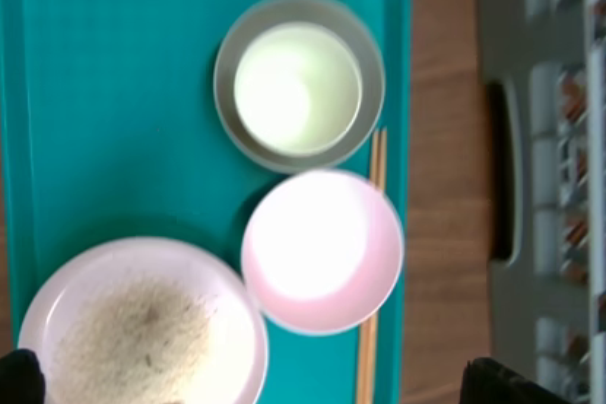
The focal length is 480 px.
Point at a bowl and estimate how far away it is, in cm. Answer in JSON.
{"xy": [321, 255], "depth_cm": 38.6}
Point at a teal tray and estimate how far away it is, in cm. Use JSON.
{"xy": [127, 168], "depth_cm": 36.0}
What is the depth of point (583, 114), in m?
0.313
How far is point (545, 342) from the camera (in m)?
0.367
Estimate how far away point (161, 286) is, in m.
0.369
